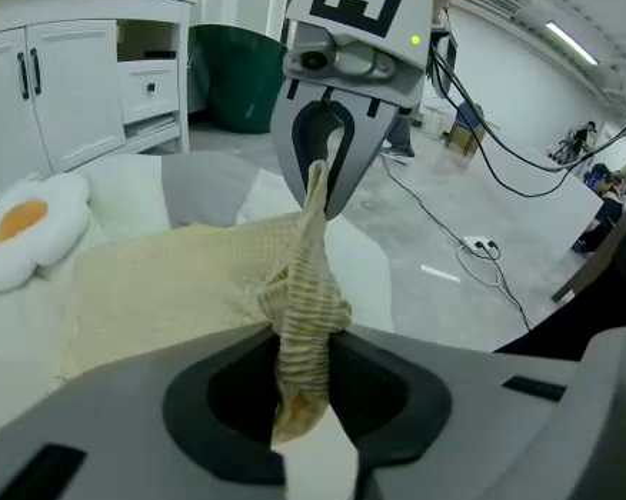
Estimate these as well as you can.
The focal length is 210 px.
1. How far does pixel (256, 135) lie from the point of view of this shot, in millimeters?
The depth is 1382 millimeters.
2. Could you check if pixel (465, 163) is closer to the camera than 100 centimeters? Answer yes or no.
no
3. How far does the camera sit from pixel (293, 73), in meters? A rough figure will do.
It's roughly 0.13 meters from the lens.
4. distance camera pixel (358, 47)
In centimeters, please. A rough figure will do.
10 centimeters.
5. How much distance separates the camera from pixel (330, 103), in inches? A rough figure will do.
5 inches from the camera.
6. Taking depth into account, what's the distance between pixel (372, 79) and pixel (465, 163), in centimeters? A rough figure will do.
My estimate is 311 centimeters.
